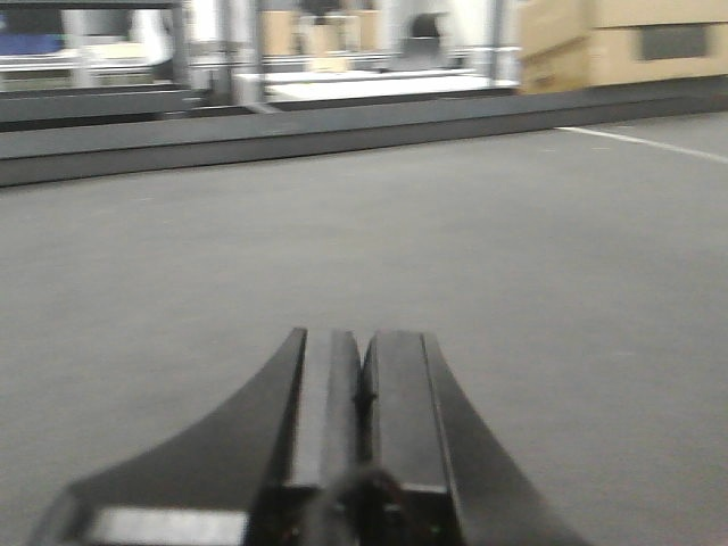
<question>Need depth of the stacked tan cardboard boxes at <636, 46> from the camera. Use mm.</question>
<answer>1288 mm.</answer>
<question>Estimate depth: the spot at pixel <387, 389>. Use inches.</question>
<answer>4 in.</answer>
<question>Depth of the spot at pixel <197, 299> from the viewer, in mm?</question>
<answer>497 mm.</answer>
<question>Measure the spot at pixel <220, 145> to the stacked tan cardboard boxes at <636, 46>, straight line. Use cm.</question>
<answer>97 cm.</answer>
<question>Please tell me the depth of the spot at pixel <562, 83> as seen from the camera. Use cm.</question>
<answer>135 cm.</answer>
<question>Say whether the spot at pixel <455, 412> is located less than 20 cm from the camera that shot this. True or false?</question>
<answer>True.</answer>
